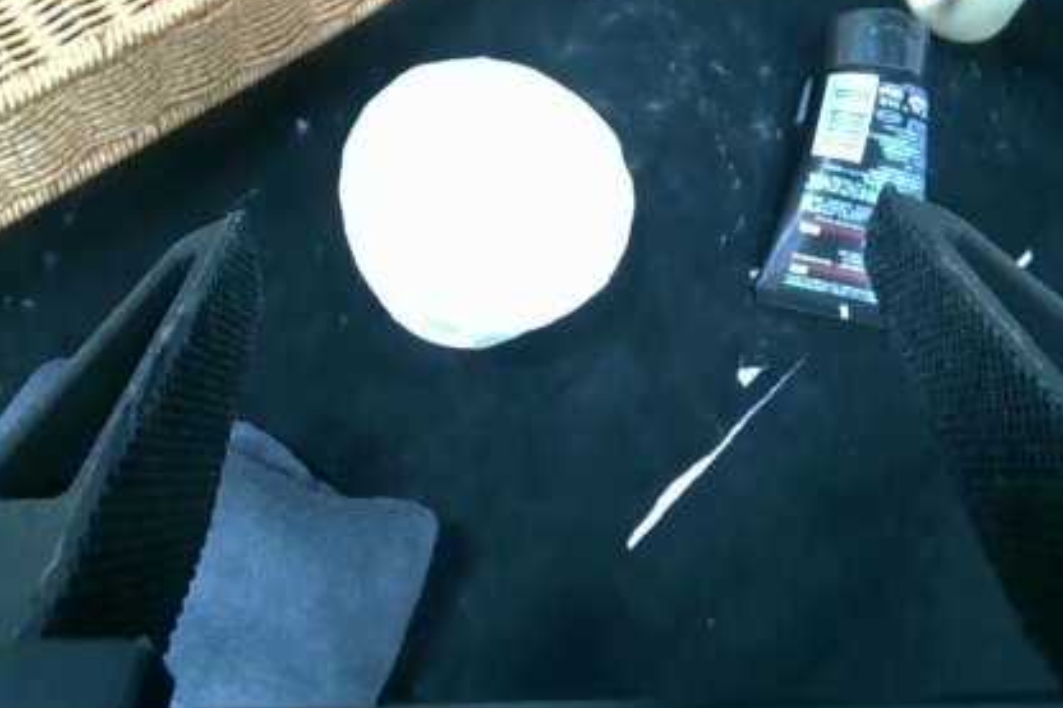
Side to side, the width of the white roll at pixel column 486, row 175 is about 4.1 inches.
